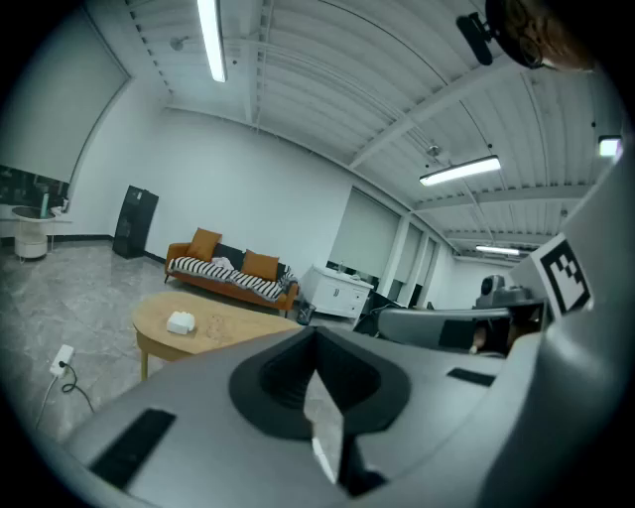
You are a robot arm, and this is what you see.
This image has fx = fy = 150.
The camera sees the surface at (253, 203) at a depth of 222 cm.
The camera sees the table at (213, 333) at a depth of 59 cm.
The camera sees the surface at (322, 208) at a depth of 259 cm.
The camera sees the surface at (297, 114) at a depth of 178 cm.
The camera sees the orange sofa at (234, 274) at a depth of 181 cm.
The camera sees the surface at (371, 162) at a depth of 233 cm.
